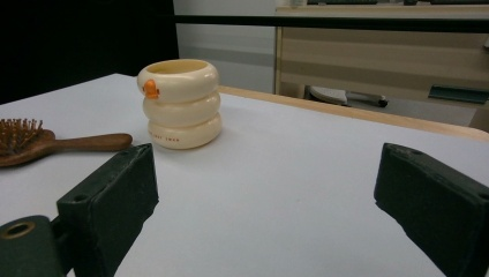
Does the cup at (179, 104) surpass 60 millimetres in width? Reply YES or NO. YES
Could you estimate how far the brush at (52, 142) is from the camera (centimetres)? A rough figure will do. 32 centimetres
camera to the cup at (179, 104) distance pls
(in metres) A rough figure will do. 0.30 metres
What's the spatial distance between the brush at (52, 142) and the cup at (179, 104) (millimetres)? 177 millimetres
